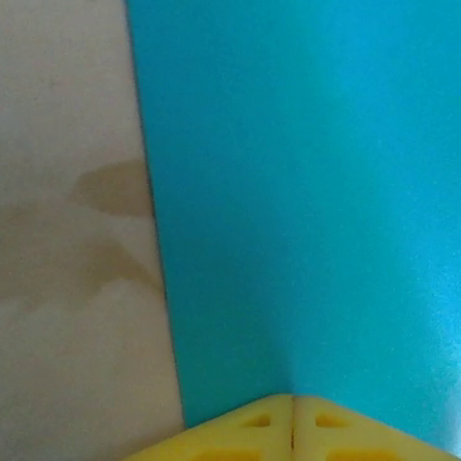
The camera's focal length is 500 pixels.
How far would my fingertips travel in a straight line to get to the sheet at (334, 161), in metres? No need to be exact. 0.05
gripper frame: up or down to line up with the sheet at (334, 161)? up
